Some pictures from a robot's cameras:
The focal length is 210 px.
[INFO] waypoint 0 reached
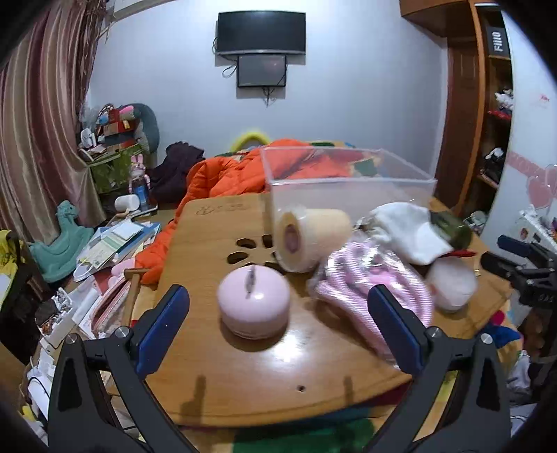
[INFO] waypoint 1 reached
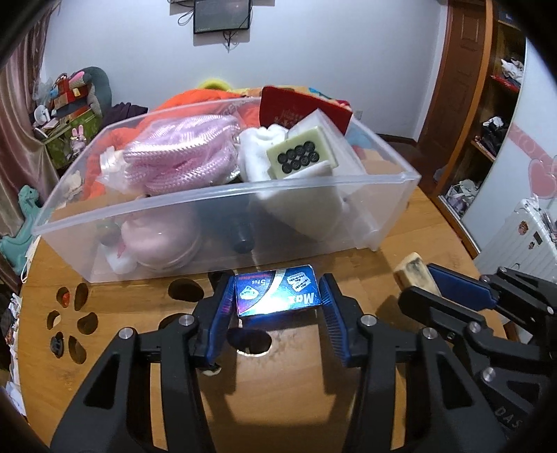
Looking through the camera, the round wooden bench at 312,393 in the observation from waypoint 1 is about nine centimetres away.
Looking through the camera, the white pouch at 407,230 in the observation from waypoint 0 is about twenty-two centimetres away.
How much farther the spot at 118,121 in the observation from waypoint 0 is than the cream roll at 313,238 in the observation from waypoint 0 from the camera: ninety-eight centimetres.
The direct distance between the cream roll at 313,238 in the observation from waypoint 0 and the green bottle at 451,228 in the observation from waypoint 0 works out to twenty centimetres.
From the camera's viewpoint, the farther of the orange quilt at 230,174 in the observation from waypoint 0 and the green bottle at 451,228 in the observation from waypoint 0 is the orange quilt.
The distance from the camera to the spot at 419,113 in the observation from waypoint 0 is one hundred seventy-four centimetres.
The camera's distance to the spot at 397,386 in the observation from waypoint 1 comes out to nine centimetres.
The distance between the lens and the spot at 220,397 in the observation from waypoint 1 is nine centimetres.
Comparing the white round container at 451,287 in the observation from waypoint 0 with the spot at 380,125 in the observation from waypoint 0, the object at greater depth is the spot at 380,125 in the observation from waypoint 0.
